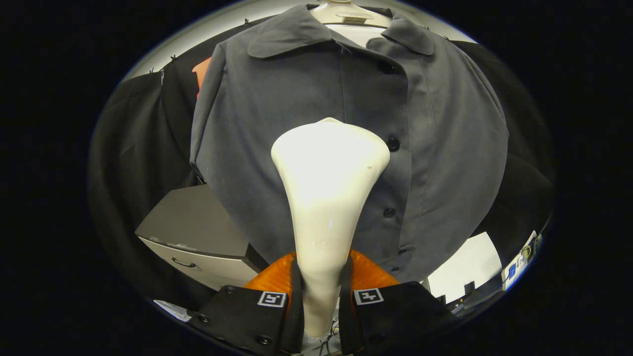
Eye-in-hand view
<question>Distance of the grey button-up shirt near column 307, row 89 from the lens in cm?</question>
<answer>12.5</answer>
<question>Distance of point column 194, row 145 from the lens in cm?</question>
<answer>11.6</answer>
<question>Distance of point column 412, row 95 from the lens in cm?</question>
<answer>11.8</answer>
